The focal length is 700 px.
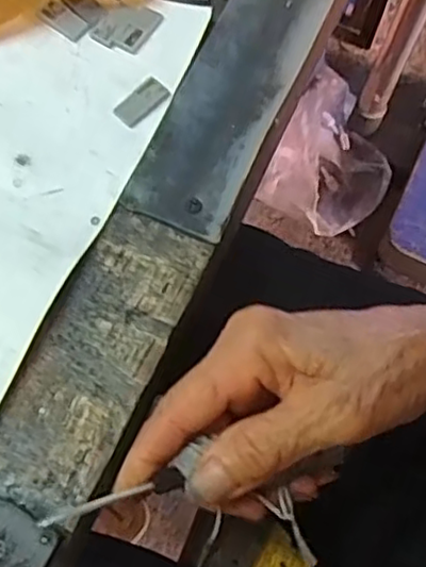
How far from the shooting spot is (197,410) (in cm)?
25.2

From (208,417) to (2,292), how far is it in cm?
11.6

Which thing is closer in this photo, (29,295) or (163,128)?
(29,295)

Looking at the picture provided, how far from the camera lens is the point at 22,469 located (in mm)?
286

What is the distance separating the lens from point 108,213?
0.334m

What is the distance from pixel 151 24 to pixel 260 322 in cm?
20.7

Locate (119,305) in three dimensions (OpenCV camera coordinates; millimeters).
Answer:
(-42, 10, 318)

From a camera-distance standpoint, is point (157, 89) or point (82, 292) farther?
point (157, 89)

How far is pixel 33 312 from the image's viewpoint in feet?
0.997

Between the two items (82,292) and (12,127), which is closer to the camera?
(82,292)

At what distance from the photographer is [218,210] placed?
0.332m

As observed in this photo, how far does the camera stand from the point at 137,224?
13.13 inches

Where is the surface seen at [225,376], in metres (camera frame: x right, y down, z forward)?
(0.004, 0.033, 0.250)

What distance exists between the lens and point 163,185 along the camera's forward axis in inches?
13.30

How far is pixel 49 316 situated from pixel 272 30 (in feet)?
0.655

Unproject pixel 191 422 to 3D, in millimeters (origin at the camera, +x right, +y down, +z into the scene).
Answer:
(-8, 50, 252)

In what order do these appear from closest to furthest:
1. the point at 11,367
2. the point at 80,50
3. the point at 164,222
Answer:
the point at 11,367, the point at 164,222, the point at 80,50

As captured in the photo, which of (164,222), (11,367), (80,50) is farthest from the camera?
(80,50)

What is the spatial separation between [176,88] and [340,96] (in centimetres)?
85.2

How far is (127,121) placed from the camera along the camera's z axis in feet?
1.168

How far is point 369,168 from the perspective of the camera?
107.2 centimetres

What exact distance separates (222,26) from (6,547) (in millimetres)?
280

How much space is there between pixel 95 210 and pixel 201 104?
8.1cm
